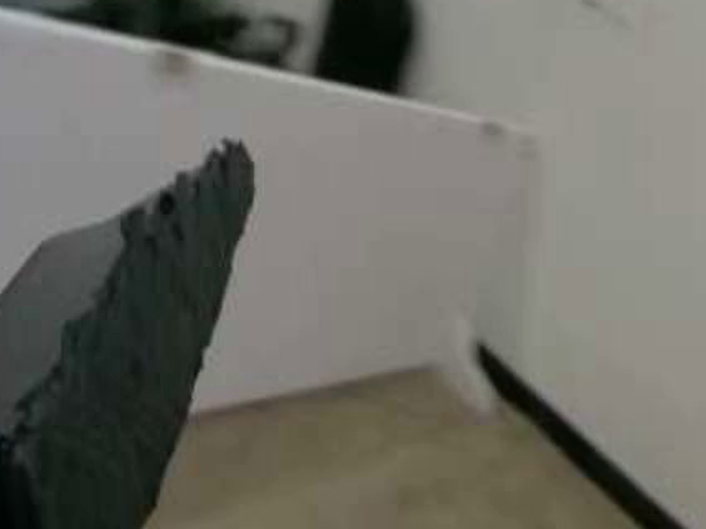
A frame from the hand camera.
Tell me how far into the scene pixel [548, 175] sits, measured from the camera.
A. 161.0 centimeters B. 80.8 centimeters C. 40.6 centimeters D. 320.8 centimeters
A
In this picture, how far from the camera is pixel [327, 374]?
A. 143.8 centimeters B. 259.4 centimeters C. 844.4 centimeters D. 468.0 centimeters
A
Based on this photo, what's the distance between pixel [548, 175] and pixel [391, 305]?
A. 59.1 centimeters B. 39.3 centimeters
B
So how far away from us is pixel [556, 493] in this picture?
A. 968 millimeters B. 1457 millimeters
B
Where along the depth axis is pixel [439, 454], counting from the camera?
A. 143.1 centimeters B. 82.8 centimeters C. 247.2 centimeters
A
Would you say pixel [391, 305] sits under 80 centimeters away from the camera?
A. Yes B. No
B
